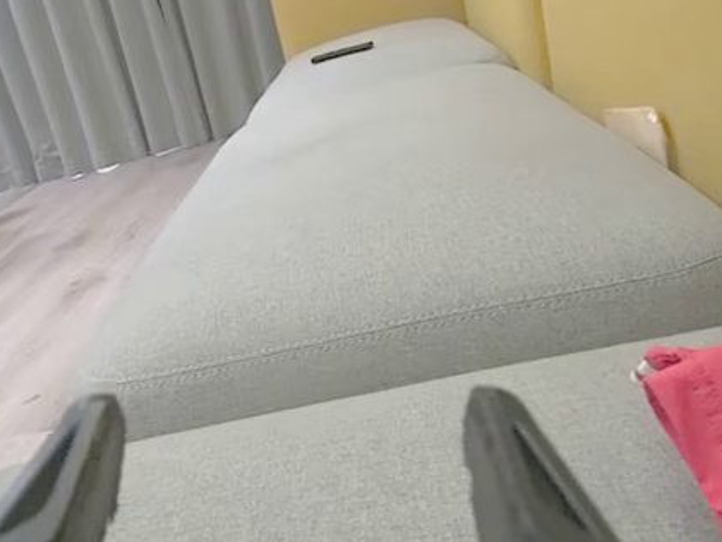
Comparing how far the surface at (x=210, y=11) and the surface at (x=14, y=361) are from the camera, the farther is the surface at (x=210, y=11).
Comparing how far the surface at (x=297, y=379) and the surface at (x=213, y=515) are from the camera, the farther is the surface at (x=297, y=379).
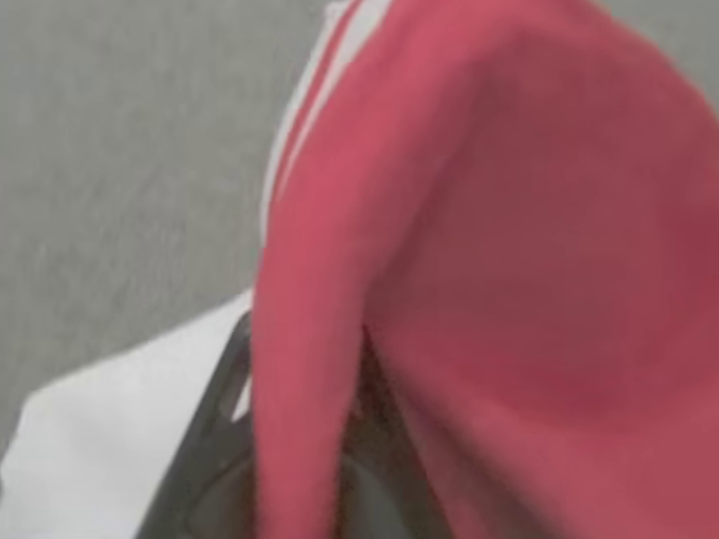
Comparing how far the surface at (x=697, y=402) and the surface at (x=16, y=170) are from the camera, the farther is the surface at (x=16, y=170).
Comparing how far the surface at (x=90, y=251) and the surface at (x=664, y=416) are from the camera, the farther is the surface at (x=90, y=251).
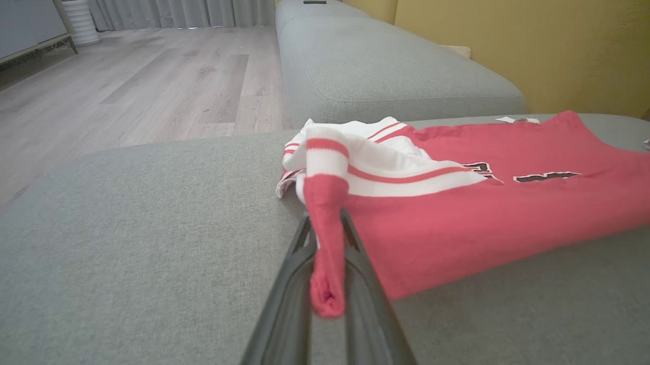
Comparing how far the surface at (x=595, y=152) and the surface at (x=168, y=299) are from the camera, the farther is the surface at (x=595, y=152).
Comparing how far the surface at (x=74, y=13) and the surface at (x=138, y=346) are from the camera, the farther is the surface at (x=74, y=13).
